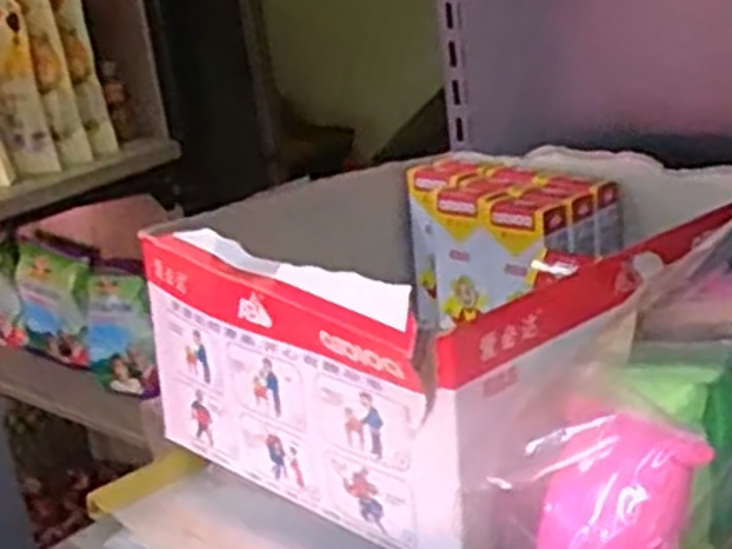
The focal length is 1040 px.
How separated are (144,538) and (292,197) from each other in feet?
0.624

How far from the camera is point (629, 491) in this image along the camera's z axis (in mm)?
335

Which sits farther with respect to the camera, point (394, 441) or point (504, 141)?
point (504, 141)

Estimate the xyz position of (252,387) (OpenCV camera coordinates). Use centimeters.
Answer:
(-4.5, 4.6, 42.4)

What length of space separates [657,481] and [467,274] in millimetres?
228

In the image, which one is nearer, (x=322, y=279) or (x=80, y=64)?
(x=322, y=279)

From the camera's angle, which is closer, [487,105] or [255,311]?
[255,311]

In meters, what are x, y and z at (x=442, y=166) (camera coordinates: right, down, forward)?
(0.043, -0.061, 0.579)

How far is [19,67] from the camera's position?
127.9 cm

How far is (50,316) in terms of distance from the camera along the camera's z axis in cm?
179.7

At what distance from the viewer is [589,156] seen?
543 mm

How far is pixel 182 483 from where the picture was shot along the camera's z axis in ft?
1.586

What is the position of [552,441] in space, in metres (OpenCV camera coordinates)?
(0.062, 0.056, 0.342)

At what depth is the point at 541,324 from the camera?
370mm

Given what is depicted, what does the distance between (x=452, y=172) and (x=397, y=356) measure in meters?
0.249

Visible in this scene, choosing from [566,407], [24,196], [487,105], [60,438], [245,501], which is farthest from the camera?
[60,438]

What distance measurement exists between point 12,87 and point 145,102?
7.68 inches

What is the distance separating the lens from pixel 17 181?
4.460 ft

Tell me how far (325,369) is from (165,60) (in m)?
1.098

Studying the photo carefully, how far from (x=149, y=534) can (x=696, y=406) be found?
23.2cm

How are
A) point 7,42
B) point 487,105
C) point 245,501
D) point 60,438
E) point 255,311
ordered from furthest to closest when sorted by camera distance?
point 60,438 > point 7,42 > point 487,105 > point 245,501 > point 255,311

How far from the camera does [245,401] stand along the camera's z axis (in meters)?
0.431

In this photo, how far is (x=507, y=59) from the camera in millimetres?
626
